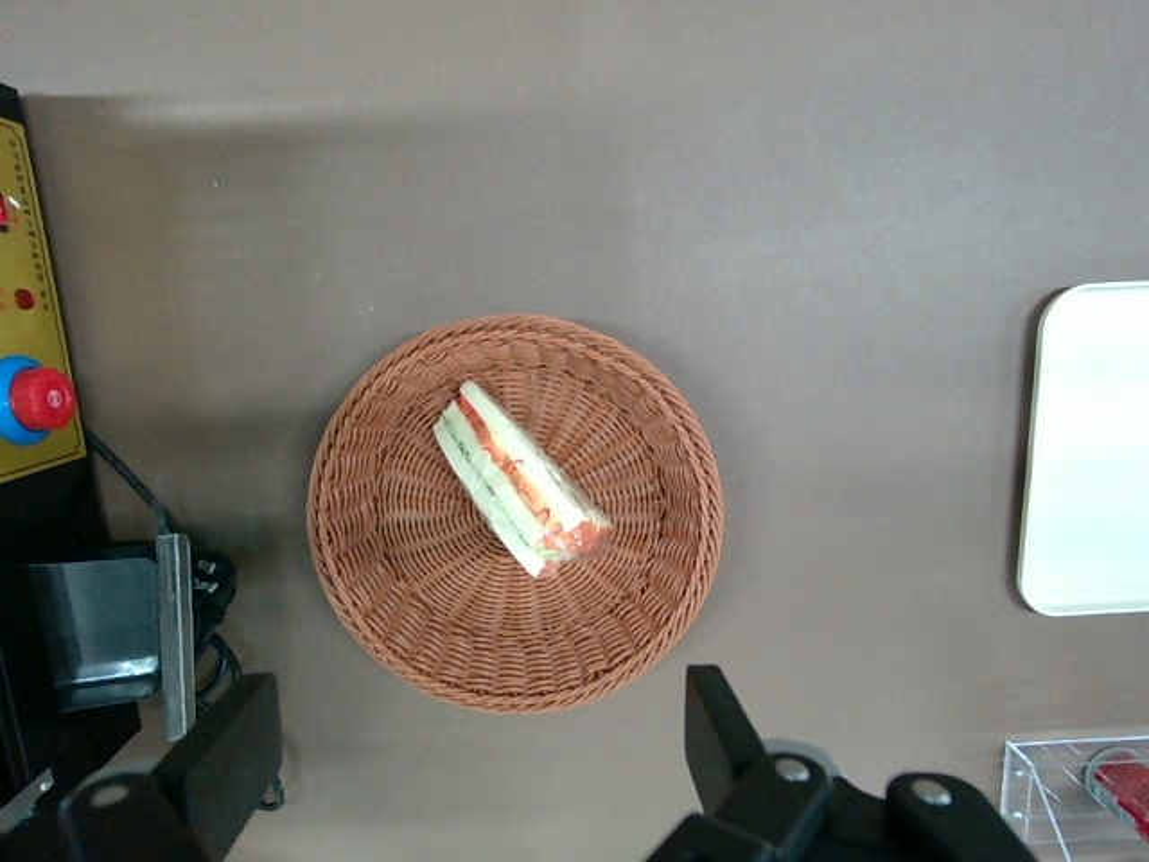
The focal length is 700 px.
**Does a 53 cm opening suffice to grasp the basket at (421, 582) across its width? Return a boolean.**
true

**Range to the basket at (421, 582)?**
Estimated at 543 mm.

